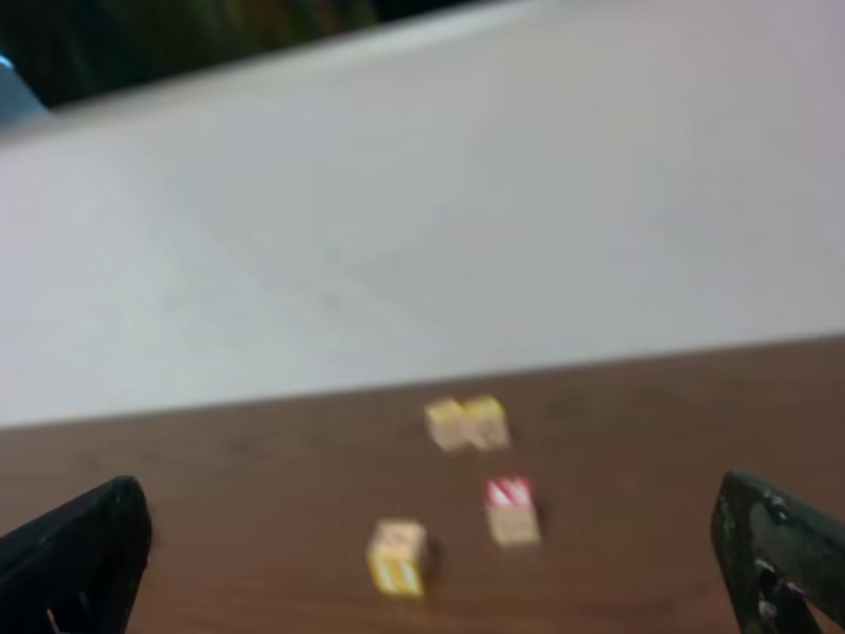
For alignment with the block seen at column 398, row 545, how should the TCP move sideways and vertically in the tool frame?
Answer: 0.6 inches to the left, 8.6 inches down
How much more forward travel do the fingers need to be level with the block seen at column 398, row 545?
Answer: 7.9 inches
